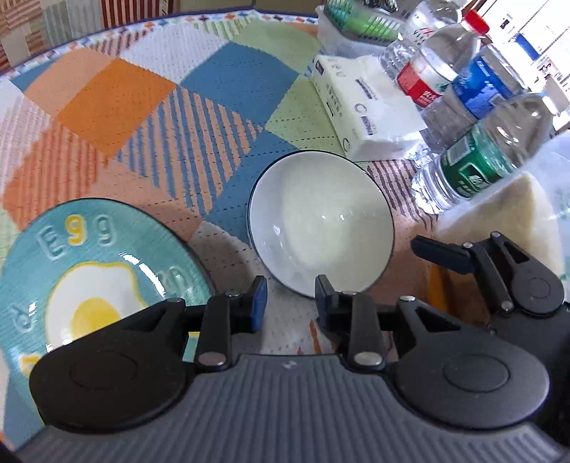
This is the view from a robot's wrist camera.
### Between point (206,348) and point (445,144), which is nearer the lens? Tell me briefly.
Point (206,348) is in front.

